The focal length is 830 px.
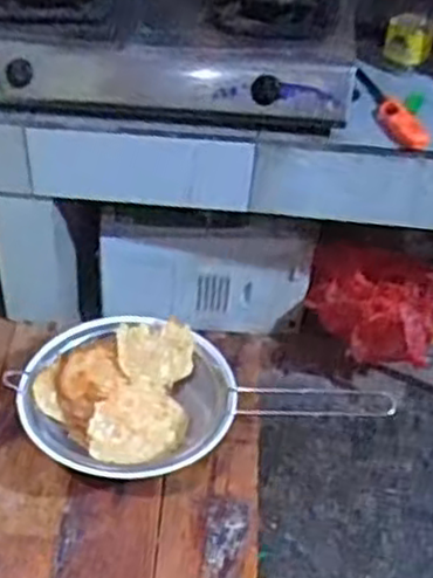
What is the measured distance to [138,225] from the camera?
175.5 centimetres

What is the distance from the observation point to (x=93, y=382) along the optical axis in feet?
2.509

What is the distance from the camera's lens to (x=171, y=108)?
1566 mm

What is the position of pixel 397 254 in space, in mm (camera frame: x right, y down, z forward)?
(383, -69, 1850)

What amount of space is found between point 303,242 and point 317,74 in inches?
15.70

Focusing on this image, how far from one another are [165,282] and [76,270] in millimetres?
211

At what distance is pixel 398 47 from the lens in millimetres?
1823

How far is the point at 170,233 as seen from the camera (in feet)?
5.881

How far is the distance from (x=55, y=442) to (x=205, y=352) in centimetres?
17.2

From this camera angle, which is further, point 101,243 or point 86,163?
point 101,243

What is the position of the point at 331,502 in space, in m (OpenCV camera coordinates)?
(0.230, 0.427, 1.655)

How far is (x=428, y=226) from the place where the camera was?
1647 mm

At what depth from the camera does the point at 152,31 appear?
5.176 feet

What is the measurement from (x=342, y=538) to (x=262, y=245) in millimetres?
644

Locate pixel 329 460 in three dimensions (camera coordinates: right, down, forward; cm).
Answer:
(23.3, 35.5, 172.4)

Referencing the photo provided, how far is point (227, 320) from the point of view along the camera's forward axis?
2.026 metres

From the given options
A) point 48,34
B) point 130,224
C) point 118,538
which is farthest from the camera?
point 130,224

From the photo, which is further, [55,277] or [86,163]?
[55,277]

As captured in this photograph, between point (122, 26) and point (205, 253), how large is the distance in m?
0.514

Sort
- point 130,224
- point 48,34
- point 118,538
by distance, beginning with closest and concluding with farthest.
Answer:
point 118,538, point 48,34, point 130,224

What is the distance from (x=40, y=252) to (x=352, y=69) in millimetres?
708

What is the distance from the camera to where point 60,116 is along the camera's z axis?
1.568 m

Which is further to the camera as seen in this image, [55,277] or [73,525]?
[55,277]
